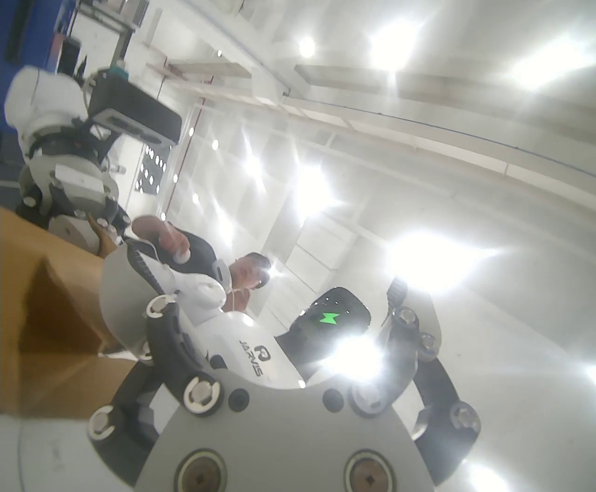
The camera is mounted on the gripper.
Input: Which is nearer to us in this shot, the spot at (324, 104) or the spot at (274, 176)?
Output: The spot at (324, 104) is in front.
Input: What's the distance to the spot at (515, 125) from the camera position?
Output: Somewhere near 3.08 meters.
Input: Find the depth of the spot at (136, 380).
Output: Looks like 0.08 meters.
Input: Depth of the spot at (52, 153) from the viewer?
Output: I'd estimate 0.19 meters.
